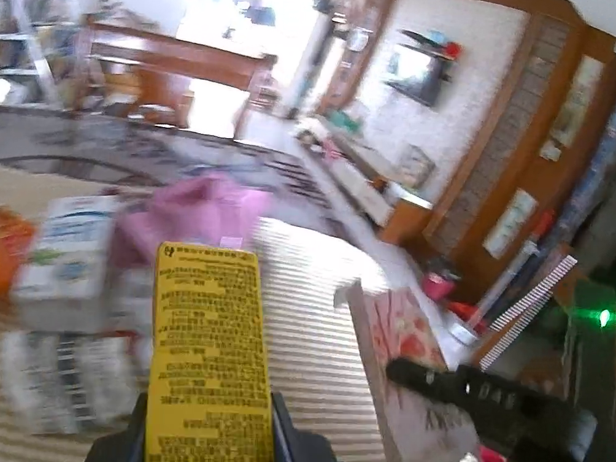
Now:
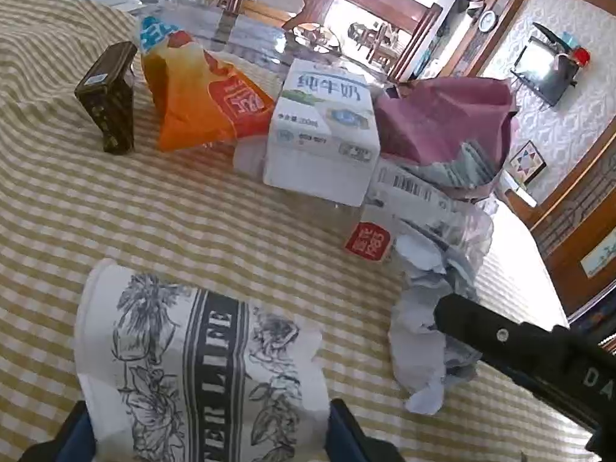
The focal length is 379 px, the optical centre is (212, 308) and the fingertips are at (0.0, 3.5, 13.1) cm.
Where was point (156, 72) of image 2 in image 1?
out of view
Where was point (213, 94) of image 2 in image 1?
[0, 252]
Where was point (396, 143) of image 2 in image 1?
[141, 253]
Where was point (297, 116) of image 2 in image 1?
[30, 284]
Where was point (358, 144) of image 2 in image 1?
[75, 297]
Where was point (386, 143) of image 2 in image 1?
[135, 259]
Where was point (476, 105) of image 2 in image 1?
[193, 208]
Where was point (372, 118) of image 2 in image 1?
[101, 256]
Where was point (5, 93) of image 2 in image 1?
out of view
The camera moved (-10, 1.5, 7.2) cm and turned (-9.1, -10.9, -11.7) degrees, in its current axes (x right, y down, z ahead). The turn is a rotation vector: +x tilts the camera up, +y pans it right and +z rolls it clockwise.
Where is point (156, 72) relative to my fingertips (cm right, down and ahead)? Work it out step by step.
Same point in image 1: out of view, so can't triangulate
Estimated depth ≈ 20.5 cm
Right of the camera ≈ -3.6 cm
Down from the camera ≈ -15.0 cm
Offset = (right, down, depth) − fingertips = (-3.6, -15.0, 20.5) − (0.0, 3.5, 13.1) = (-3.6, -18.5, 7.4) cm
Between the fingers? no
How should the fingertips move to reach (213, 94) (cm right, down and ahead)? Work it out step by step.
Same point in image 1: (0, 252)
Lens distortion: too large to triangulate
Estimated depth ≈ 20.1 cm
Right of the camera ≈ 0.1 cm
Down from the camera ≈ -12.8 cm
Offset = (right, down, depth) − fingertips = (0.1, -12.8, 20.1) − (0.0, 3.5, 13.1) = (0.1, -16.3, 7.0) cm
Between the fingers? no
